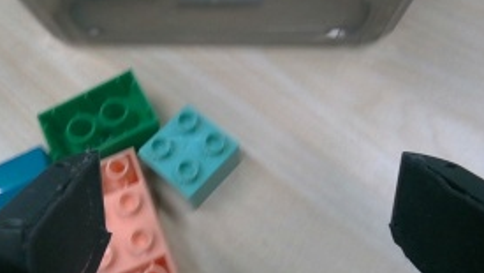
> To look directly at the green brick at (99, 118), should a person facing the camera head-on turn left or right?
Right.
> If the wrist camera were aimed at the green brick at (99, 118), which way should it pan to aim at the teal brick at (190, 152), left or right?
Right.
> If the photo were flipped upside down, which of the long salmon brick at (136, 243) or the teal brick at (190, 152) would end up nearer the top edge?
The long salmon brick.
